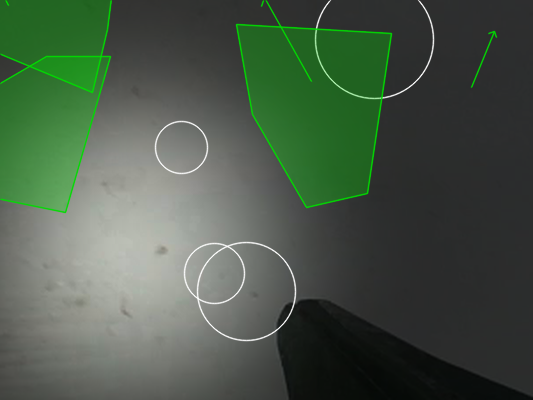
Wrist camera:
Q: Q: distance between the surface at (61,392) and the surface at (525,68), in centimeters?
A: 25.2 cm.
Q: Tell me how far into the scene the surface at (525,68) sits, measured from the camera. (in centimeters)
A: 38.6 cm.
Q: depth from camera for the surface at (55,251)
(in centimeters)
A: 31.6 cm.
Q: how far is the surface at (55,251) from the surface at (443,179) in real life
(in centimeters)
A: 17.1 cm.
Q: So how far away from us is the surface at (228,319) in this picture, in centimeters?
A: 32.4 cm.
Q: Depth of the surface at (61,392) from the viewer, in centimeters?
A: 30.1 cm.
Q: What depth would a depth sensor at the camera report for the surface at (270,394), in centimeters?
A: 31.9 cm.
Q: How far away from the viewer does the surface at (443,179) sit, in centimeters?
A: 36.2 cm.
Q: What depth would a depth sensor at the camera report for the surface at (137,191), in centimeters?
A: 33.1 cm.
